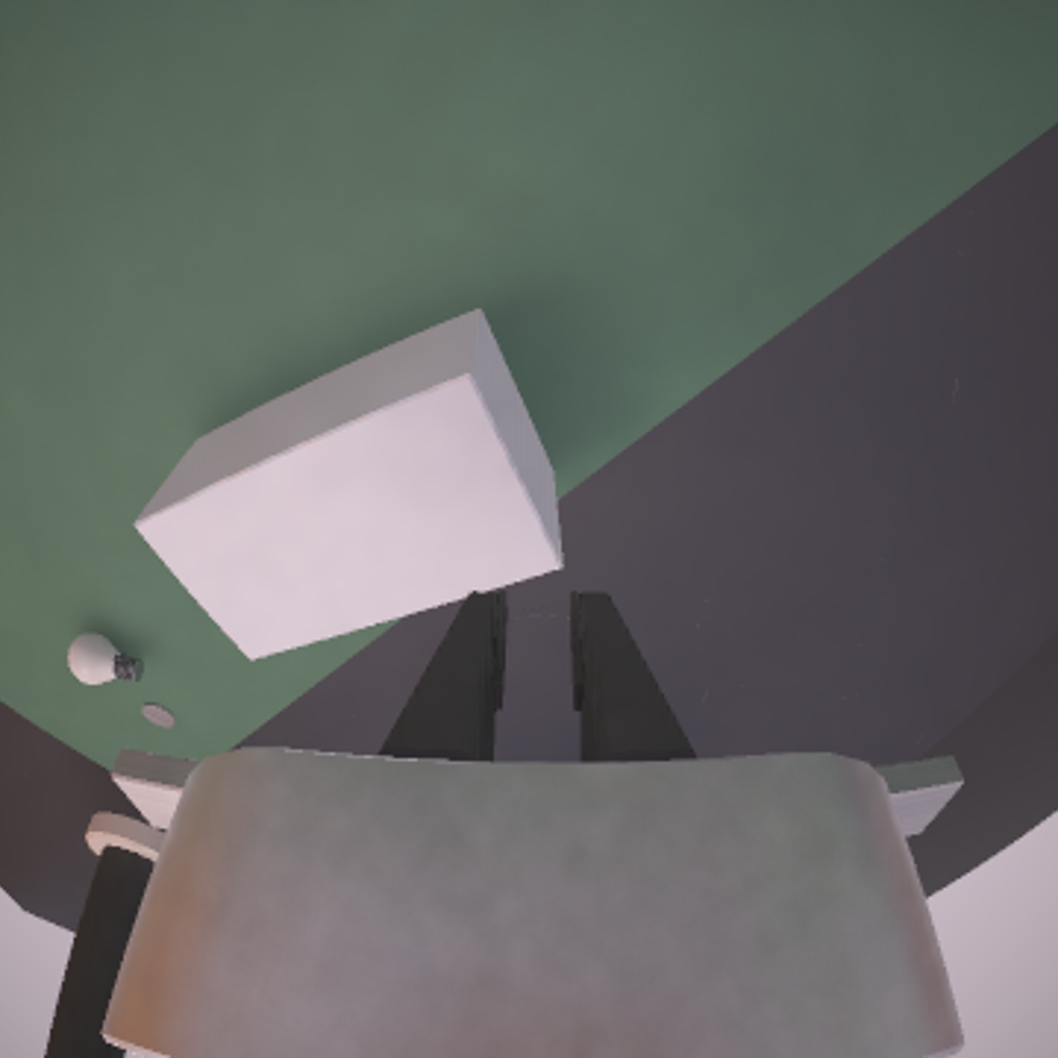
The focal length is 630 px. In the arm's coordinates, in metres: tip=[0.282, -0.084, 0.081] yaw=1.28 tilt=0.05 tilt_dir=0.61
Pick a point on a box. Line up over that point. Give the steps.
Box: pixel (362, 495)
Where the gripper would land: (528, 409)
Error right in the picture ≈ -0.042 m
Error up in the picture ≈ 0.003 m
Picture right, in the arm's axes = (cos(yaw), sin(yaw)) = (cos(1.28), sin(1.28)) = (0.287, 0.958)
Picture up, in the arm's axes = (-sin(yaw), cos(yaw)) = (-0.958, 0.287)
Move = error right × picture right + error up × picture up = -0.042 × (0.287, 0.958) + 0.003 × (-0.958, 0.287) = (-0.015, -0.039) m
Target = tip + move = (0.282, -0.084) + (-0.015, -0.039) = (0.267, -0.123) m
Distance to move = √((-0.015)² + (-0.039)²) = 0.042 m
Lined up to begin with (within 0.02 m)? 0.042 ≥ 0.02, so no
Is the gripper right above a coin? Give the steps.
Coin: pixel (160, 715)
Where the gripper would land: (528, 409)
Error right in the picture ≈ -0.196 m
Error up in the picture ≈ -0.164 m
Picture right, in the arm's axes = (cos(yaw), sin(yaw)) = (cos(1.28), sin(1.28)) = (0.287, 0.958)
Picture up, in the arm's axes = (-sin(yaw), cos(yaw)) = (-0.958, 0.287)
Move = error right × picture right + error up × picture up = -0.196 × (0.287, 0.958) + (-0.164) × (-0.958, 0.287) = (0.101, -0.235) m
Target = tip + move = (0.282, -0.084) + (0.101, -0.235) = (0.383, -0.319) m
Distance to move = √(0.101² + (-0.235)²) = 0.256 m
Lined up (within 0.02 m)? 0.256 ≥ 0.02, so no
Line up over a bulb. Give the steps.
Bulb: pixel (101, 659)
Where the gripper would land: (528, 409)
Error right in the picture ≈ -0.196 m
Error up in the picture ≈ -0.103 m
Picture right, in the arm's axes = (cos(yaw), sin(yaw)) = (cos(1.28), sin(1.28)) = (0.287, 0.958)
Picture up, in the arm's axes = (-sin(yaw), cos(yaw)) = (-0.958, 0.287)
Move = error right × picture right + error up × picture up = -0.196 × (0.287, 0.958) + (-0.103) × (-0.958, 0.287) = (0.042, -0.217) m
Target = tip + move = (0.282, -0.084) + (0.042, -0.217) = (0.324, -0.301) m
Distance to move = √(0.042² + (-0.217)²) = 0.221 m
Lined up to begin with (within 0.02 m)? 0.221 ≥ 0.02, so no
